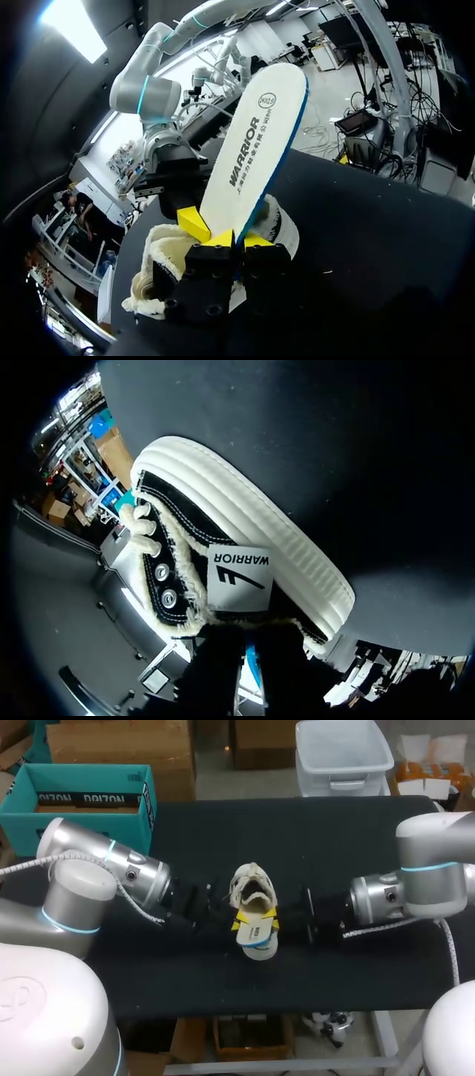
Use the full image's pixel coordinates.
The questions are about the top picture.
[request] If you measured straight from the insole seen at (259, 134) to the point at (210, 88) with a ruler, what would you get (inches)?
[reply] 151.7 inches
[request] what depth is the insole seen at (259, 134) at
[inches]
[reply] 3.8 inches
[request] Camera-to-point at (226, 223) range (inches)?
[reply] 4.4 inches
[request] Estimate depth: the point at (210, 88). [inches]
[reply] 129.7 inches
